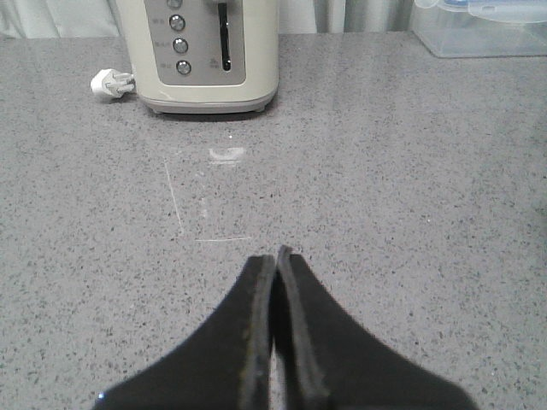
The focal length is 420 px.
Between point (351, 70) and point (197, 171), which is further from where the shot was taken?
Answer:
Point (351, 70).
I'd like the distance from the camera to point (463, 246).
Answer:
~311 mm.
Between point (158, 354) and point (407, 89), which is further from where the shot was taken?
Answer:
Point (407, 89).
Could you tell me how far apart point (463, 246) and point (282, 161) really are?
Answer:
~169 mm.
What is the depth value of point (282, 161)?
Answer:
~393 mm.
